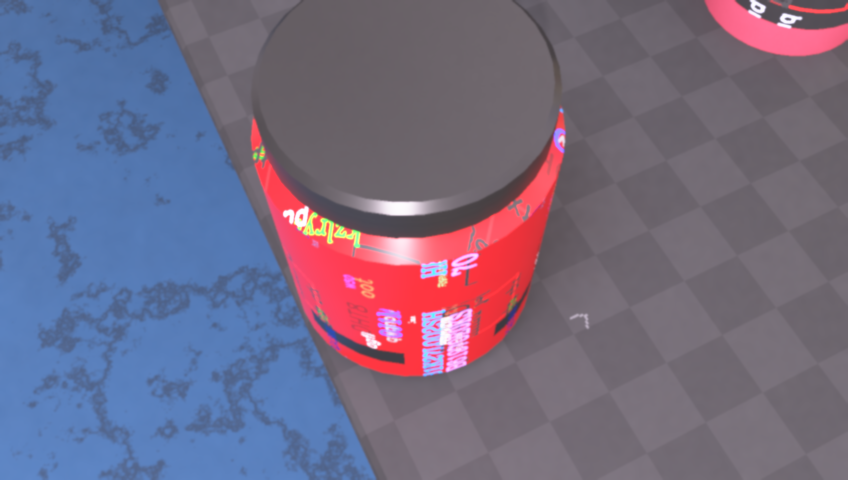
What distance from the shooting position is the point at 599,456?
26.2cm

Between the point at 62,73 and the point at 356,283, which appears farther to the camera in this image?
the point at 62,73

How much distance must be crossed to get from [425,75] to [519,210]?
1.54 inches

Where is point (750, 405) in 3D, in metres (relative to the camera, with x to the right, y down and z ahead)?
(0.105, 0.053, 0.270)

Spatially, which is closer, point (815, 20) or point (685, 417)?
point (685, 417)

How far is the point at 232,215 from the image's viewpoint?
1.140 m

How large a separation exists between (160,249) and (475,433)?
0.927 metres

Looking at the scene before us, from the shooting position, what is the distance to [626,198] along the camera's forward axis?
30.6 cm

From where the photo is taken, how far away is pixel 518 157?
0.188 metres

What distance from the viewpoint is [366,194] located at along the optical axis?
0.183 meters

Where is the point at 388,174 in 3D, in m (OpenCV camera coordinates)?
(-0.008, -0.014, 0.186)

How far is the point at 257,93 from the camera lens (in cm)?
19.7

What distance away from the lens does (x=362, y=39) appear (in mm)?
204

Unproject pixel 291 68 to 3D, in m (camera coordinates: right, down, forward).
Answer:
(-0.031, -0.041, 0.200)

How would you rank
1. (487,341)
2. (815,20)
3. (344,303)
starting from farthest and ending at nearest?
(815,20) → (487,341) → (344,303)

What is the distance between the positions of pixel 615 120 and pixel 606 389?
0.107 m

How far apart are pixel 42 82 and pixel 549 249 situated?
3.790ft

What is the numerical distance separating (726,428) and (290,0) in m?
0.236

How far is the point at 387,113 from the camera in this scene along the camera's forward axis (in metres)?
0.193

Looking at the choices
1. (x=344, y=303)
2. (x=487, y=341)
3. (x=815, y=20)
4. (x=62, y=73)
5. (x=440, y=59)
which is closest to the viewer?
(x=440, y=59)

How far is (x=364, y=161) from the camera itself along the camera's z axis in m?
0.187

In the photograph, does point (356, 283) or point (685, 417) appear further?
point (685, 417)

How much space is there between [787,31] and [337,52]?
8.12 inches
